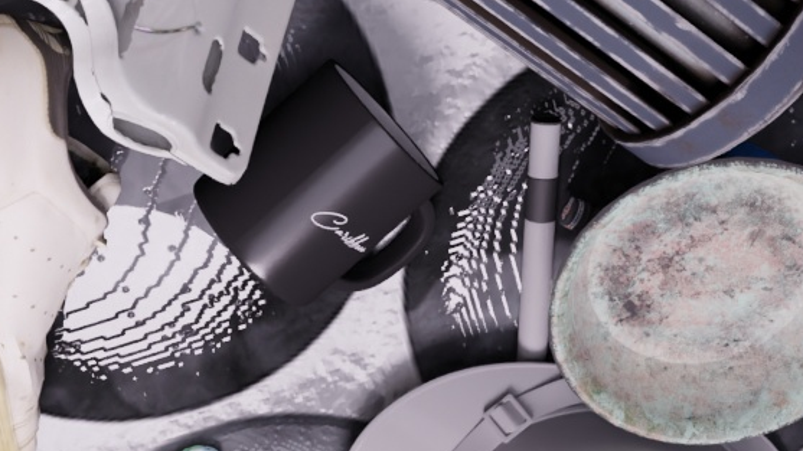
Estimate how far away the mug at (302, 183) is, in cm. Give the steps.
Endpoints: (244, 266), (398, 123)
True size ≈ 9.9 cm
Apparent size = √((398 − 244)² + (266 − 123)²) = 210 px
Focal length ≈ 1320 px
Depth = focal length × true size ÷ apparent size = 1320 × 9.9 ÷ 210 = 62.2 cm
